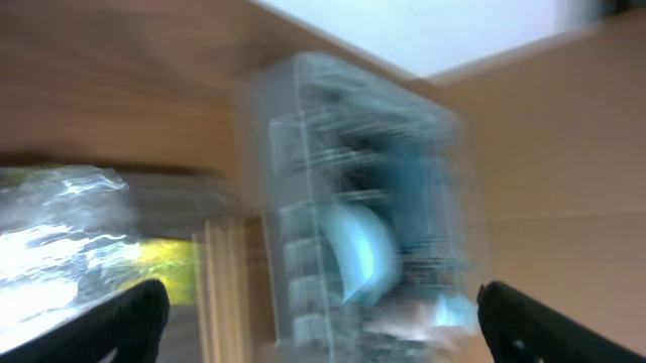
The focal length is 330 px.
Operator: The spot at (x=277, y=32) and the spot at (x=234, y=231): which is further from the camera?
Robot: The spot at (x=277, y=32) is more distant.
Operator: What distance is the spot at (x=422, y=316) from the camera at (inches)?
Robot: The camera is 19.0 inches from the spot at (x=422, y=316).
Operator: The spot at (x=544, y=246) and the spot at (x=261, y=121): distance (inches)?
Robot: Close to 29.4 inches.
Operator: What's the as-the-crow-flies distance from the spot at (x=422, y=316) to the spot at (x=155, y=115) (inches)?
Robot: It's about 17.2 inches.
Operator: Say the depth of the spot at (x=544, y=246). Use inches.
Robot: I'd estimate 30.4 inches.
